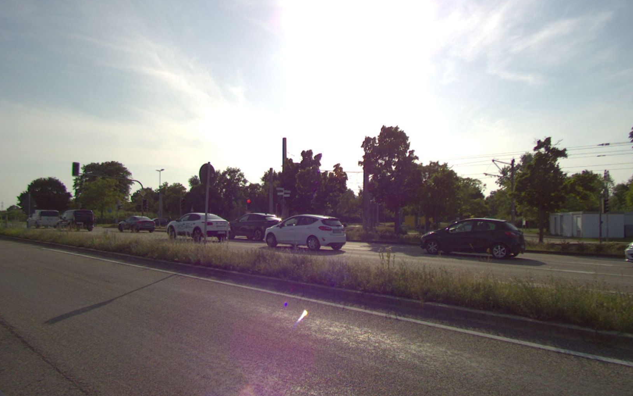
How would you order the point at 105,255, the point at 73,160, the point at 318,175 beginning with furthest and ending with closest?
the point at 73,160 → the point at 318,175 → the point at 105,255

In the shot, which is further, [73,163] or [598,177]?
[73,163]

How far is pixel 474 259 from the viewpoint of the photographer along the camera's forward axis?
13439 millimetres

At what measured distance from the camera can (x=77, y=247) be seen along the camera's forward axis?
1419 cm

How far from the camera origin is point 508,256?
13860 millimetres

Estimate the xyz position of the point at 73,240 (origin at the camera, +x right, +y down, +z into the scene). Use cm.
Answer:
(-975, 164, 1531)

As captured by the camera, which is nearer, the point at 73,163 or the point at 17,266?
the point at 17,266

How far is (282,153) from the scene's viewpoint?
44.0 m

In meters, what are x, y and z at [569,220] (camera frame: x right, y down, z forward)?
(29.28, 2.52, 45.96)

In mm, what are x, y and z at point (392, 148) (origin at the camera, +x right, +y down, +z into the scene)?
(5687, -3566, 29397)

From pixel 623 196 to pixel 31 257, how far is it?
68.4 m

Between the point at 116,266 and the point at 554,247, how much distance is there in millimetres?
19850

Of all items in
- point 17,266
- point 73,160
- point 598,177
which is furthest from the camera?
point 73,160

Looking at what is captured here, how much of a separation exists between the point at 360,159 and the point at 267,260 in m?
23.9

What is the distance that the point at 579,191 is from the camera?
22875 mm

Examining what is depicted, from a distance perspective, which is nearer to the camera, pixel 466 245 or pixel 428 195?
pixel 466 245

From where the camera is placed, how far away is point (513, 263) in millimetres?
12363

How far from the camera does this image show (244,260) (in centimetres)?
866

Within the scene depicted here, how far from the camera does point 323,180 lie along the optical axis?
30075 mm

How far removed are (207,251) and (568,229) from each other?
4847 cm

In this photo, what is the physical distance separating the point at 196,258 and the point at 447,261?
7.62 meters

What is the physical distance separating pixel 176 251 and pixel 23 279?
335 cm

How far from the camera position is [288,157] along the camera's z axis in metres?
40.2
